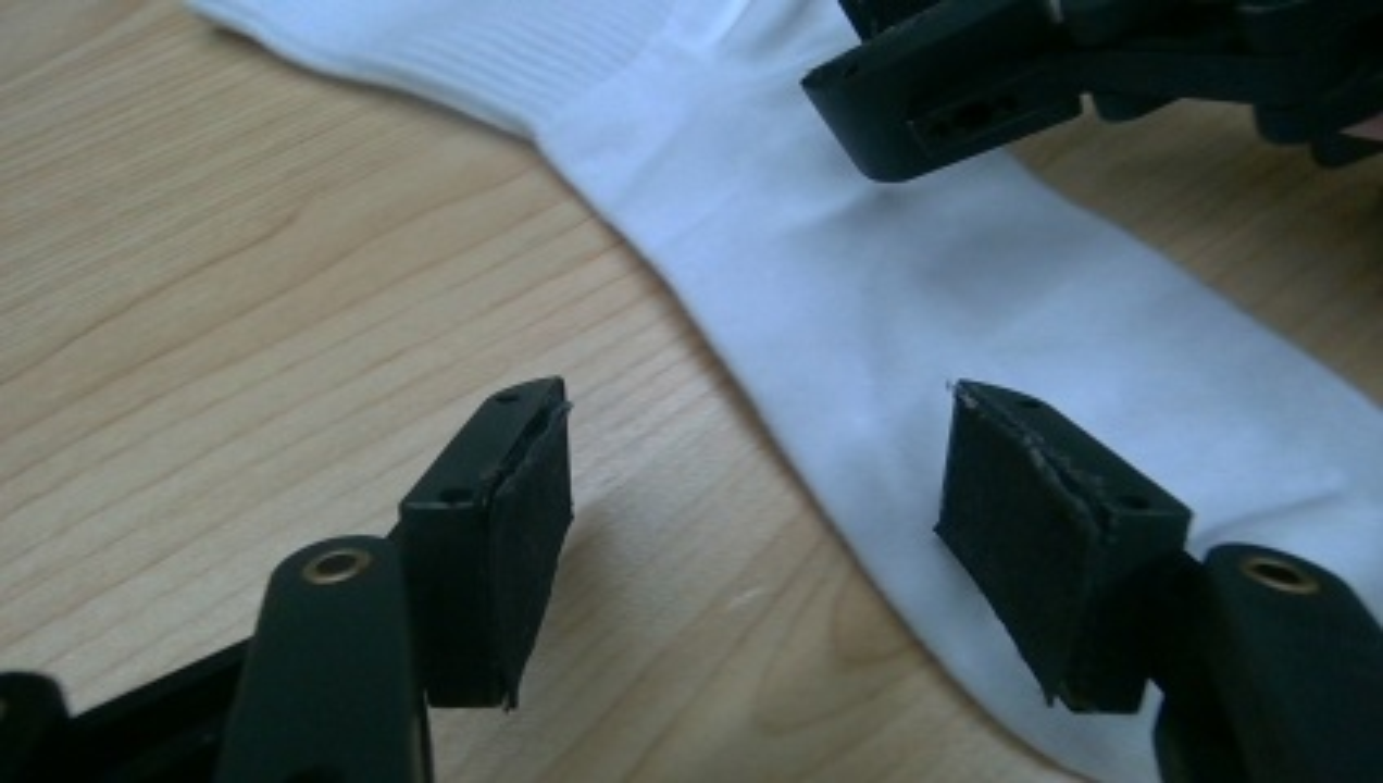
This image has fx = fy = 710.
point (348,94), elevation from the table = 0.0 centimeters
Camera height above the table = 10.8 centimeters
